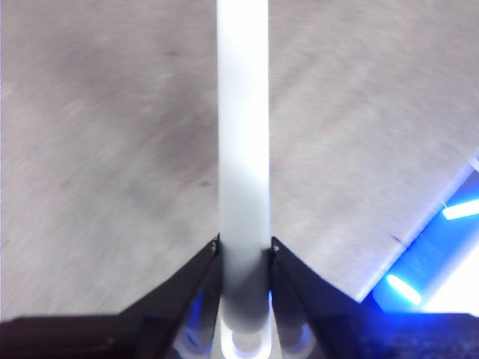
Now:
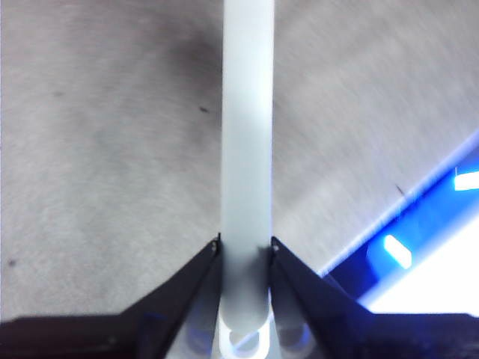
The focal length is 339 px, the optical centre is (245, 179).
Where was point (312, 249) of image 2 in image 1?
hidden
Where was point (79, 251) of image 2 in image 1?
hidden
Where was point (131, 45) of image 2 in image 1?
[133, 133]
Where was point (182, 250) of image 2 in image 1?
hidden
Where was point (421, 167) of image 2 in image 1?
[413, 216]
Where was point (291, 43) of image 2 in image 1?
[278, 118]
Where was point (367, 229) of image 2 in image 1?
[373, 281]
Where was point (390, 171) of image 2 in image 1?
[385, 223]
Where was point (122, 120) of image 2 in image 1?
[129, 201]
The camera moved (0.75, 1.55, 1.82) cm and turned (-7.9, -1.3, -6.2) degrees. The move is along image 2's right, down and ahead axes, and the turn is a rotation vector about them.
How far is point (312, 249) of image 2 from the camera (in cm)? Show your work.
Match in image 1: hidden, so can't triangulate
Estimated depth ≈ 25.8 cm
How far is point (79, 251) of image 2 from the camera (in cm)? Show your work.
Match in image 1: hidden, so can't triangulate
Estimated depth ≈ 28.5 cm
